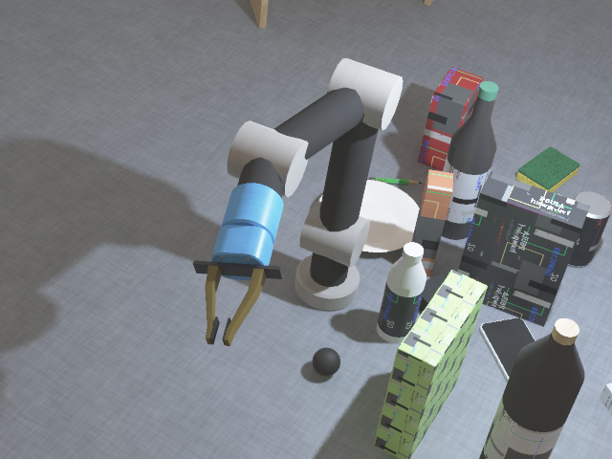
What's the depth of the surface at (461, 208) in this frame, in m? Reply in plain English.
1.8 m or so.

Depth estimate for the bottle at pixel (470, 163), please. Report lengths in m. Reply in plain English.
It's about 1.7 m away.

What distance separates the box at pixel (428, 364) from the camera, in m? Reply in plain English.
I'd estimate 1.4 m.

Estimate depth: the sponge at pixel (548, 170). Report lengths in m. Reply in plain English.
I'd say 2.0 m.

Report the point-to-point distance between the surface at (255, 161) and the bottle at pixel (470, 163). Report lengths in m. Reply in plain English.
About 0.5 m apart.

